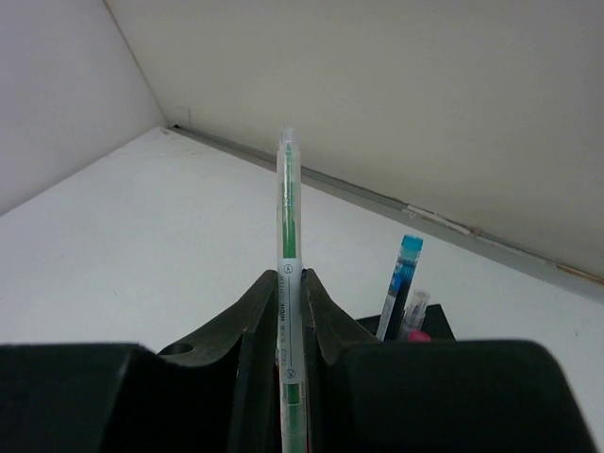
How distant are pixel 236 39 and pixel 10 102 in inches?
17.46

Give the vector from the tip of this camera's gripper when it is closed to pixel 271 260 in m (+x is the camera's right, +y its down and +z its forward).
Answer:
(-0.032, 0.017, 0.277)

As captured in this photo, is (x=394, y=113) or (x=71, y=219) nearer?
(x=394, y=113)

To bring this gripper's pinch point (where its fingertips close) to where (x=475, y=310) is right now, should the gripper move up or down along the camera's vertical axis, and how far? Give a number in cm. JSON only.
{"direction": "down", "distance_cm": 5.2}

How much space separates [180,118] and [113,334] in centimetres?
49.9

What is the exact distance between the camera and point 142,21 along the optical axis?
2.040ft

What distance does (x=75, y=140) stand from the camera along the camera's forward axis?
71.8cm

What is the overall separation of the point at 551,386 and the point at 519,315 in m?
0.33

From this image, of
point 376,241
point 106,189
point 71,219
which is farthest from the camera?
point 106,189

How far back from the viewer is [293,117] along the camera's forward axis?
50.4cm

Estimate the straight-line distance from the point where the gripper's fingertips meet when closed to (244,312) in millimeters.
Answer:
53

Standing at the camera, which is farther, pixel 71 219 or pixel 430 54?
pixel 71 219

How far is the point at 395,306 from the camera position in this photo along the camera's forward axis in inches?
7.03

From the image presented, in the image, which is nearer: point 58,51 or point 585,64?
point 585,64

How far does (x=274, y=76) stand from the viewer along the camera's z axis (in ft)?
1.57

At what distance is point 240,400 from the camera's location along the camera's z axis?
0.07m

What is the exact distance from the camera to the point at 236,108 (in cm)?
58.9

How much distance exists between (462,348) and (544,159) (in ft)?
1.09

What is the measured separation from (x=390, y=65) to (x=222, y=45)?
271 mm

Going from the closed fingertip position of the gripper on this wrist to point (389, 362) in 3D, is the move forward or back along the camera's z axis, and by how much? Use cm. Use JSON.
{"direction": "back", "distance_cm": 11.7}

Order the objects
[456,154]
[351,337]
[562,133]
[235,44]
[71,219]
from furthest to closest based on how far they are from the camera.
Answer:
1. [71,219]
2. [235,44]
3. [456,154]
4. [562,133]
5. [351,337]

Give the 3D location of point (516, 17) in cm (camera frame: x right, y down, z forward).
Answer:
(14.7, -14.7, 25.5)

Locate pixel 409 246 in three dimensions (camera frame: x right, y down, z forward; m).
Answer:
(0.049, 0.008, 0.174)

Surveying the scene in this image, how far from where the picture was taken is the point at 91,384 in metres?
0.03

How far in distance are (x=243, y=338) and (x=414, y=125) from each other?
0.34 m

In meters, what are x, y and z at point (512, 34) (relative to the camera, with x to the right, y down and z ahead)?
(0.149, -0.139, 0.263)

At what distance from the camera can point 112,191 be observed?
0.63 meters
